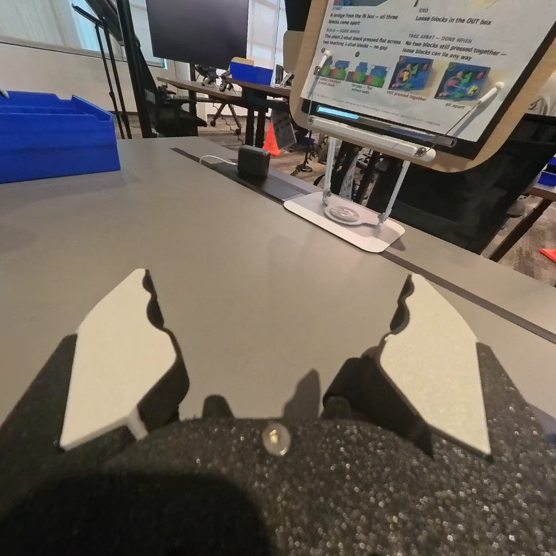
Give the depth of the point at column 15, row 255 relative to the camera. No need to be exact. 28 cm
between the point at column 527, row 272 and the point at column 58, row 391 which is further from camera The point at column 527, row 272
depth of the point at column 406, row 135
No need to be exact. 33 cm
Which is further into the scene, the point at column 192, row 29 or the point at column 115, row 29? The point at column 192, row 29
What's the range from the camera to the point at column 537, row 441? No need to be exact. 5 cm
Measure how far the point at column 527, row 272 and the point at column 115, row 29 are from each other. No need to be exact. 347 cm
How far off is the point at column 15, row 255 from the point at column 537, row 441? No need to be exact. 44 cm
